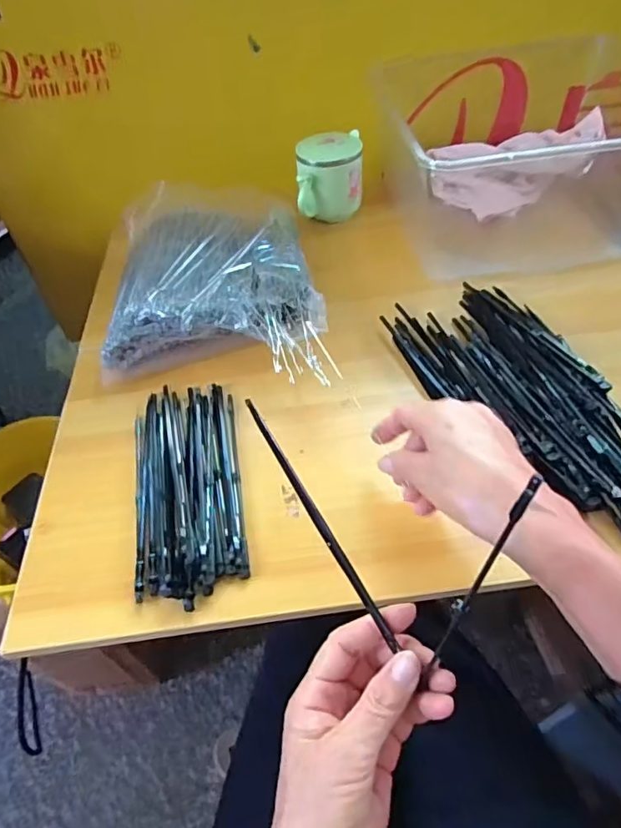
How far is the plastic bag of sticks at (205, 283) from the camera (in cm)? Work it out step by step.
Opposite edges: (101, 364), (336, 365)
Physical span ≈ 24.2 cm
Apparent span = √((336 - 101)² + (365 - 364)²) = 235 px
Focal length ≈ 520 px
Depth = focal length · physical span / apparent span = 520 · 24.2 / 235 = 53.5 cm
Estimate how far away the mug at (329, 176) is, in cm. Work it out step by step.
Opposite edges: (330, 132), (330, 223)
Physical span ≈ 11.4 cm
Apparent span = 223 - 132 = 91 px
Depth = focal length · physical span / apparent span = 520 · 11.4 / 91 = 65.1 cm
